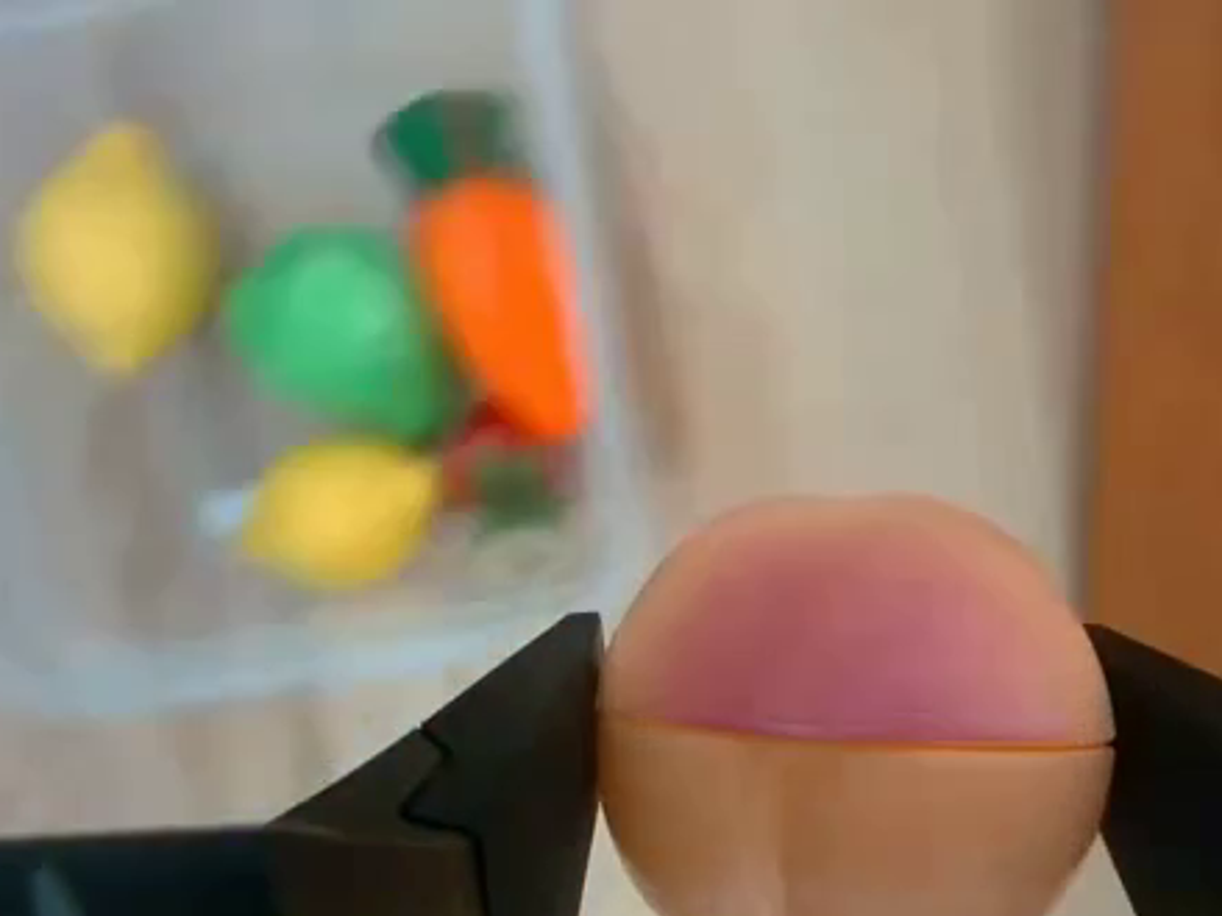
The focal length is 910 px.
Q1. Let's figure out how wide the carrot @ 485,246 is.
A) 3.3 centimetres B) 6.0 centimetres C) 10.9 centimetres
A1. A) 3.3 centimetres

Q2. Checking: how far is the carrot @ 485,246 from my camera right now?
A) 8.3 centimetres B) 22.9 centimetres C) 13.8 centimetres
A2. B) 22.9 centimetres

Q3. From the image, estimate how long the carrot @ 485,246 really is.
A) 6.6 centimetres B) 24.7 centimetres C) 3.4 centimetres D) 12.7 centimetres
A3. A) 6.6 centimetres

